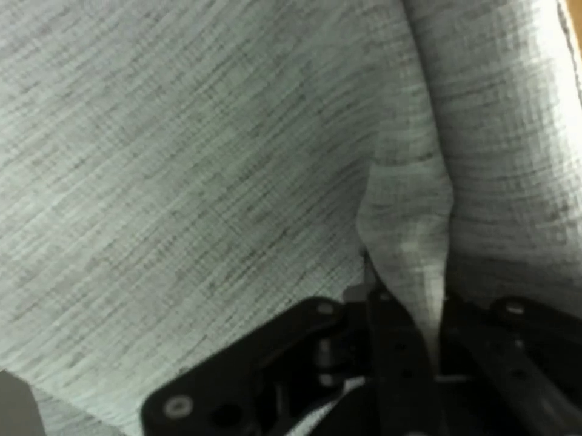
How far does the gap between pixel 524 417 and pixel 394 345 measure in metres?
0.03

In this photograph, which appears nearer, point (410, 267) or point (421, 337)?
point (421, 337)

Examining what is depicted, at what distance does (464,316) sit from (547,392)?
35 millimetres

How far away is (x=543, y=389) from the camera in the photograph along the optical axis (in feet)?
0.27

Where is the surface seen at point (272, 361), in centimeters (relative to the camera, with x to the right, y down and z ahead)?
(-0.4, 3.2, 9.9)

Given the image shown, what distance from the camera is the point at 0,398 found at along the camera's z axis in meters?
1.45

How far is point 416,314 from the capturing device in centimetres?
12.5

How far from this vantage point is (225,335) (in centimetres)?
16.7

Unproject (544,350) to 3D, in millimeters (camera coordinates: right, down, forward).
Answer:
(63, 33, 109)

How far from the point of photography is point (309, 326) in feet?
0.37

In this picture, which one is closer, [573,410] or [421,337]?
[573,410]

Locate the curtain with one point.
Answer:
[156, 181]

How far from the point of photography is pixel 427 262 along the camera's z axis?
0.13m

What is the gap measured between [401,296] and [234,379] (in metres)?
0.05

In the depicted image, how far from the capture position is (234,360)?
0.10m

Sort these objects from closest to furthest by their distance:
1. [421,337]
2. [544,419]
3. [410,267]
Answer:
[544,419]
[421,337]
[410,267]

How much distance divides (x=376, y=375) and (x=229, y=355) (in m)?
0.03

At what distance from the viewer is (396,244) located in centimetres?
13.1
